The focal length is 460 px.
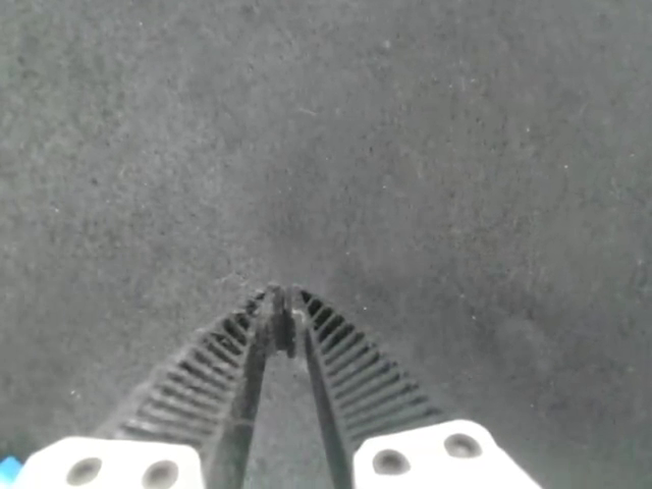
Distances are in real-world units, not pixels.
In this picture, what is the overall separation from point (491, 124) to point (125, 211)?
11.3cm

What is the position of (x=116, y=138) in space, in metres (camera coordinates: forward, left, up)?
(0.139, 0.061, 0.030)

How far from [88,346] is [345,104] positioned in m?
0.11

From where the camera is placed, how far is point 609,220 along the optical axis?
0.458 ft

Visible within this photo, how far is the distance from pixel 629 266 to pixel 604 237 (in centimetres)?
1.2

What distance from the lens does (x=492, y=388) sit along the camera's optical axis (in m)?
0.14

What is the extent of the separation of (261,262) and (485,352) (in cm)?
7.5

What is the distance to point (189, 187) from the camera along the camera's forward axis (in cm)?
14.0

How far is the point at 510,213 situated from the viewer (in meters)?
0.14

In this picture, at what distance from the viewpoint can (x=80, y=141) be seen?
0.14m

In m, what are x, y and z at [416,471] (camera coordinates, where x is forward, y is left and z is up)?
(0.071, -0.015, -0.035)

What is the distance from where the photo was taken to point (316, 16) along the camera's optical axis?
135mm

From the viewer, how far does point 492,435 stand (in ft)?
0.48

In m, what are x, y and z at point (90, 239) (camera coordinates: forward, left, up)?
(0.142, 0.070, -0.001)

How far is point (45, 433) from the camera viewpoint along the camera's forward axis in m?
0.15

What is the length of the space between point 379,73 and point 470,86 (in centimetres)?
2.7

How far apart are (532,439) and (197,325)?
11.1cm

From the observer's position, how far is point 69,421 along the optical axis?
14.8 centimetres
